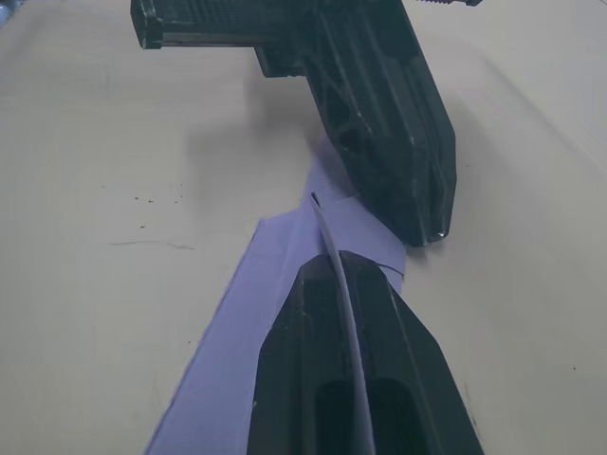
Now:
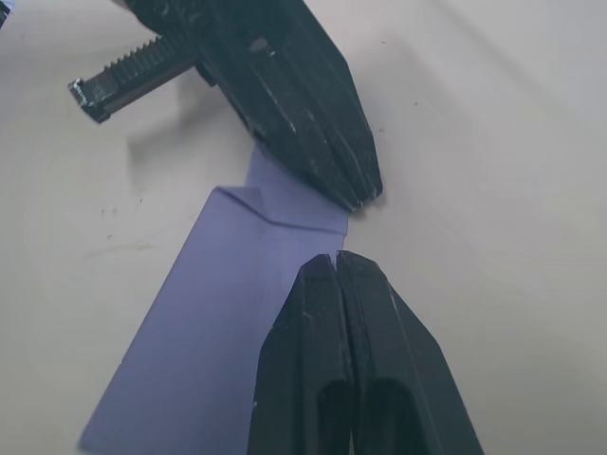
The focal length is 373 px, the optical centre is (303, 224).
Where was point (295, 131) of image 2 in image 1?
moved
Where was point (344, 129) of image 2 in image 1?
moved
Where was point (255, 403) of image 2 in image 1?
on the gripper
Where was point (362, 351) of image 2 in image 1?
on the gripper
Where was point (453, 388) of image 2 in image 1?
on the gripper
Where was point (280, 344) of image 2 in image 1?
on the gripper
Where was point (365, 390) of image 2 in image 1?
on the gripper
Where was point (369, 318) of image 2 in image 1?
on the gripper
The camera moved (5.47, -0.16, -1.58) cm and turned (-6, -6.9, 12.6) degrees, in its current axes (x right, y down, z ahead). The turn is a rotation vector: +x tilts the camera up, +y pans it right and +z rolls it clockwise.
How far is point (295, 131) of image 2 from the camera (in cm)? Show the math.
Match in image 1: it moved, so can't triangulate
Estimated depth ≈ 10.4 cm
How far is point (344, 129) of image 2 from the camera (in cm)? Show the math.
Match in image 1: it moved, so can't triangulate
Estimated depth ≈ 10.5 cm
